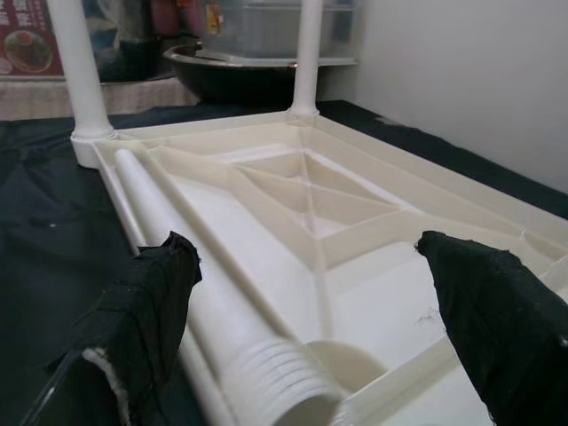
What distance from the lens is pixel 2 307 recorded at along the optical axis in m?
0.240

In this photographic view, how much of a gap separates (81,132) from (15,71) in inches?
23.34

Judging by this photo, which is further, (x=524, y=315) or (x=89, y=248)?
(x=89, y=248)

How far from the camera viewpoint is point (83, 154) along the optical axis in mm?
434

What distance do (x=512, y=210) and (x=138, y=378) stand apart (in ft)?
1.073

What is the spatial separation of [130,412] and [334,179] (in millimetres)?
386

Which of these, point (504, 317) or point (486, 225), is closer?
point (504, 317)

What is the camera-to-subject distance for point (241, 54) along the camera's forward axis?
695mm

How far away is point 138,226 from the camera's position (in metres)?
0.286

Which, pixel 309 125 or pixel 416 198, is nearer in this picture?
pixel 416 198

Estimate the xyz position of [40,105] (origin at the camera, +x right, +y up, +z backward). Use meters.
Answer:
(-0.589, 0.260, -0.854)

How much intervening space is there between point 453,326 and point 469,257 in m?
0.017

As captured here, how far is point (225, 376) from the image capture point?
148 mm

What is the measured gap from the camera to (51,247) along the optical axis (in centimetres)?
29.8

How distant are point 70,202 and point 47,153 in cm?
15.6

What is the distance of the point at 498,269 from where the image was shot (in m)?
0.073

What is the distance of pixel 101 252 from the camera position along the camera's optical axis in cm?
29.5

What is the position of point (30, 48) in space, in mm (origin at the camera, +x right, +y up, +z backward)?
(-590, 380, -824)

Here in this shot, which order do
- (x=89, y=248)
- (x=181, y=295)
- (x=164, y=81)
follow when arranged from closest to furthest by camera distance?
(x=181, y=295) < (x=89, y=248) < (x=164, y=81)

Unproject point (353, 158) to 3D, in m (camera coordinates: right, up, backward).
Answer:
(0.082, 0.071, -0.458)

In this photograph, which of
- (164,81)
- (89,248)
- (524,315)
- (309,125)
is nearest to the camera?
(524,315)

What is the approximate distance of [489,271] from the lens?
2.93 inches

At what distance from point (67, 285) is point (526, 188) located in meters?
0.520
